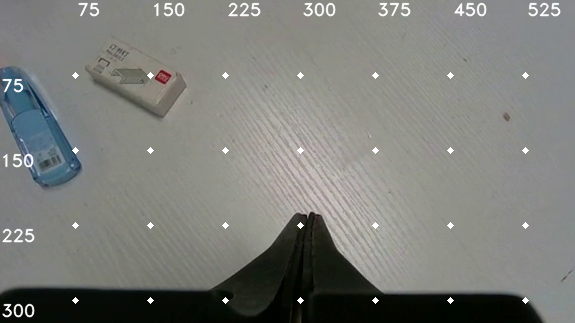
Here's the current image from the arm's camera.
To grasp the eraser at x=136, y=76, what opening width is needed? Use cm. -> 3.2
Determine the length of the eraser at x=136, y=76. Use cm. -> 5.7
